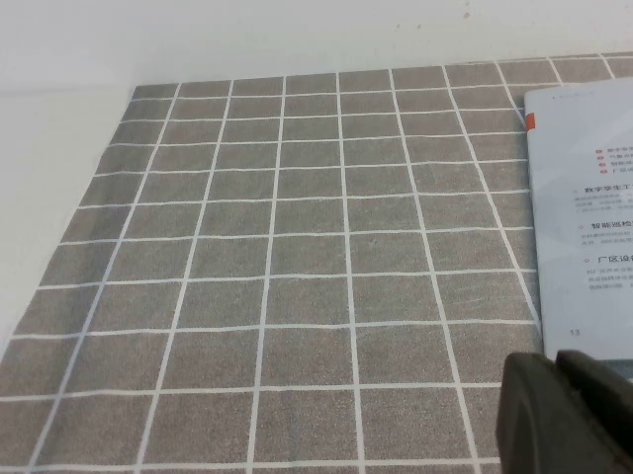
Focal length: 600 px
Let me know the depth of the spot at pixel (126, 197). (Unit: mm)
The camera is 417 mm from the spot at pixel (126, 197).
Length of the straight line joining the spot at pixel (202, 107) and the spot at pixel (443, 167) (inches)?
Straight line: 8.5 in.
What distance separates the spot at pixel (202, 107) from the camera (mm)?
The spot at pixel (202, 107) sits about 522 mm away.
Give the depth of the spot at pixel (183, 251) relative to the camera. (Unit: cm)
Somewhere near 37.2 cm.
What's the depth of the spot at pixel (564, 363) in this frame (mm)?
I'd estimate 105 mm.
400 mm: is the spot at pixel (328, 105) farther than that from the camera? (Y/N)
Y
